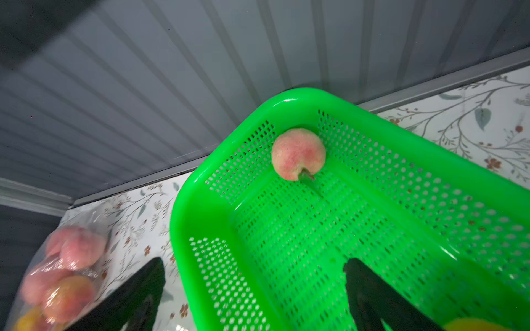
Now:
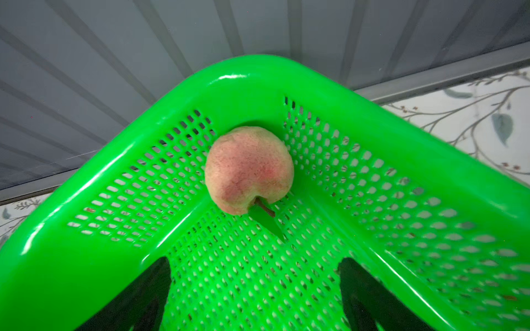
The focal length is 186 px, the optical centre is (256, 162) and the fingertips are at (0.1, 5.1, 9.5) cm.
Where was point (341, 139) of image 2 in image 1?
[355, 133]
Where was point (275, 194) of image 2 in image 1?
[314, 166]
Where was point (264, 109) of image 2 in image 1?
[306, 117]
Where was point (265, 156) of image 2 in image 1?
[307, 143]
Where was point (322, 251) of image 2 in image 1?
[347, 203]
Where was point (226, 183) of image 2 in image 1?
[286, 158]
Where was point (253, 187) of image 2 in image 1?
[301, 160]
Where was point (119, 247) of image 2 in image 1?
[221, 201]
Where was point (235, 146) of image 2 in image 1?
[290, 138]
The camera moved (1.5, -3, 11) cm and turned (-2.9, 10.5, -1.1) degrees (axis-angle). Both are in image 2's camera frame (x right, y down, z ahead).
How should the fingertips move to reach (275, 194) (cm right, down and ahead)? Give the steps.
Match in image 1: (314, 166)
Lens distortion: small
With the camera's turn undone = (314, 166) rotated by (2.9, -10.5, 1.1) degrees = (278, 157)
Shift in y = 157 - 194 = -37 px
Pixels from centre = 157 - 162 = -5 px
Depth = (focal length · move down - pixels from centre · move ahead) / shift = (186 · (-3) - (-5) · 11) / (-37) = (-558 - (-55)) / (-37) = -503 / (-37) = 13.6 cm
Right of the camera ≈ 1.3 cm
Down from the camera ≈ 2.2 cm
Offset = (right, down, depth) - fingertips = (1.3, 2.2, 13.6) - (0.1, 5.1, 9.5) = (1.2, -2.9, 4.1) cm
Between the fingers? no
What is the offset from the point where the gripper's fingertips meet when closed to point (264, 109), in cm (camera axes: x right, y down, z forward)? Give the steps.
Match in image 1: (306, 117)
Lens distortion: small
With the camera's turn undone = (306, 117) rotated by (2.9, -10.5, 1.1) degrees = (272, 109)
Shift in x = 272 - 264 = 8 px, too small to triangulate
Estimated depth ≈ 15.2 cm
Right of the camera ≈ 0.6 cm
Down from the camera ≈ -4.1 cm
Offset = (right, down, depth) - fingertips = (0.6, -4.1, 15.2) - (0.1, 5.1, 9.5) = (0.5, -9.2, 5.7) cm
Between the fingers? no
